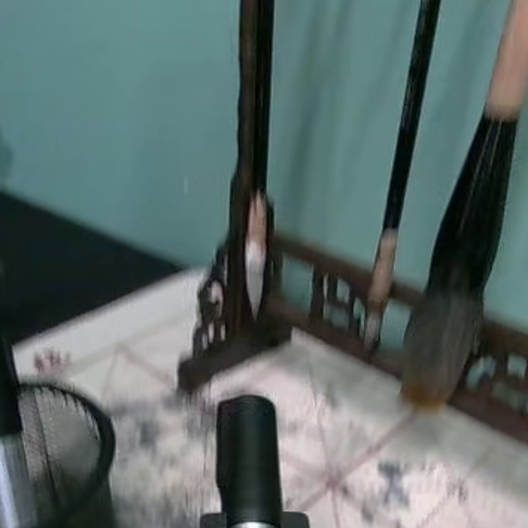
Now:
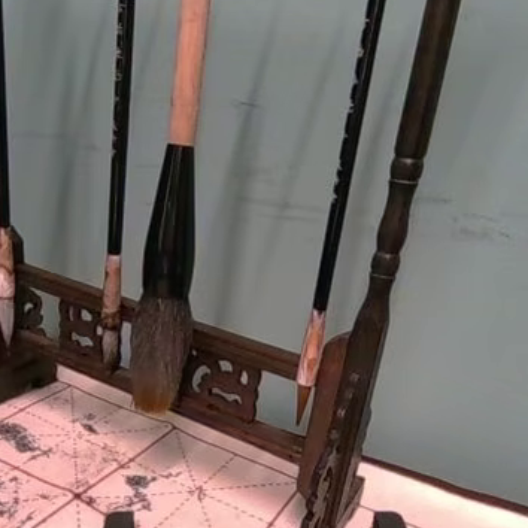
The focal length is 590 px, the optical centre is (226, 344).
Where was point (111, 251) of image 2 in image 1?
[387, 225]
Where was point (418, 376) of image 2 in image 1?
out of view
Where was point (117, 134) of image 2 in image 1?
[409, 97]
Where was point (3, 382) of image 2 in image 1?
[242, 344]
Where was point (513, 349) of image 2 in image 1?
out of view
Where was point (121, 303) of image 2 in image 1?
[392, 285]
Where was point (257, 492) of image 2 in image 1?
[526, 495]
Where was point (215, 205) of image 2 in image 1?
hidden
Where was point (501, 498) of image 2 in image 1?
out of view
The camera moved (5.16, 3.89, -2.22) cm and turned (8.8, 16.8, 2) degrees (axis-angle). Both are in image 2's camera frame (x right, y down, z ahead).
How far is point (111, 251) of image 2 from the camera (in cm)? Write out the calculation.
Same point in image 1: (387, 225)
Lens distortion: small
Without the rotation = (387, 225) rotated by (-8.8, -16.8, -2) degrees = (206, 318)
Parallax in x = 206 − 111 = 95 px
Pixels from centre = 206 − 226 = -20 px
Depth = (focal length × move right − pixels from centre × move ahead) ÷ parallax = (590 × 5.16 − (-20) × (-2.22)) ÷ 95 = (3044.4 − 44.4) ÷ 95 = 3000 ÷ 95 = 31.6 cm
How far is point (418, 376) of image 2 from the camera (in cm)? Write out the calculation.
Same point in image 1: out of view, so can't triangulate
Estimated depth ≈ 38.0 cm
